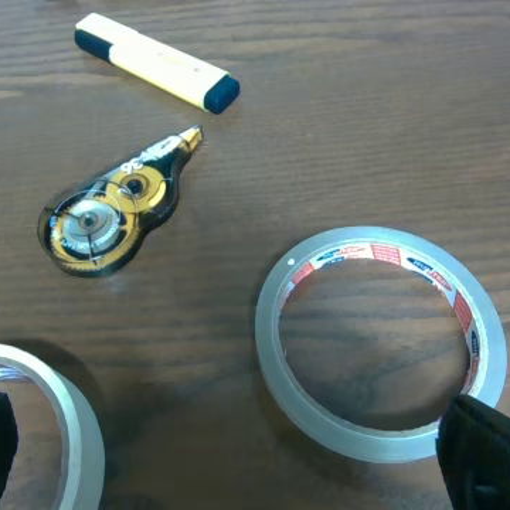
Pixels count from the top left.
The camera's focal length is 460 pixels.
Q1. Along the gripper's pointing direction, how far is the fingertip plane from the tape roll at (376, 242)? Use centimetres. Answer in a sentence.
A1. The gripper's remaining advance to be level with the tape roll at (376, 242) is 11.1 cm.

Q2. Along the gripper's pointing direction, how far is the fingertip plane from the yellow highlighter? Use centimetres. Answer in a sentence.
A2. The gripper's remaining advance to be level with the yellow highlighter is 20.5 cm.

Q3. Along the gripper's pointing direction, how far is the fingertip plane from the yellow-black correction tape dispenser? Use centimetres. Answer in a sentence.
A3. The gripper's remaining advance to be level with the yellow-black correction tape dispenser is 12.9 cm.

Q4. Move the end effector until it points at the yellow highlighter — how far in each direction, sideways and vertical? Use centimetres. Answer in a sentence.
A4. The lateral and vertical move bringing the gripper in line with the yellow highlighter is 2.2 cm left and 4.9 cm up.

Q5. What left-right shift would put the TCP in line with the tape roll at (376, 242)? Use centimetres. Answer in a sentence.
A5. The horizontal offset in the image from the tool tip to the tape roll at (376, 242) is 6.7 cm right.

